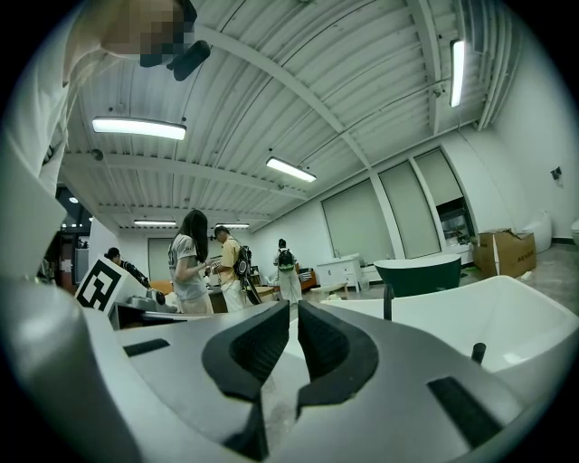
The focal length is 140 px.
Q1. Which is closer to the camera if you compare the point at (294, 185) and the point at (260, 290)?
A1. The point at (260, 290).

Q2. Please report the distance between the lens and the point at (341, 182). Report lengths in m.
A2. 3.58 m.

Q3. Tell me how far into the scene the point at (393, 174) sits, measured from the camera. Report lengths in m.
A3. 2.66 m.

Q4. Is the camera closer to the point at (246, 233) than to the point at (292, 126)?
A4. Nope.

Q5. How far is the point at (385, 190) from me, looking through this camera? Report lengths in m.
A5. 2.80 m.

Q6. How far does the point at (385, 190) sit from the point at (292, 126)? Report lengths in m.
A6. 2.52 m.

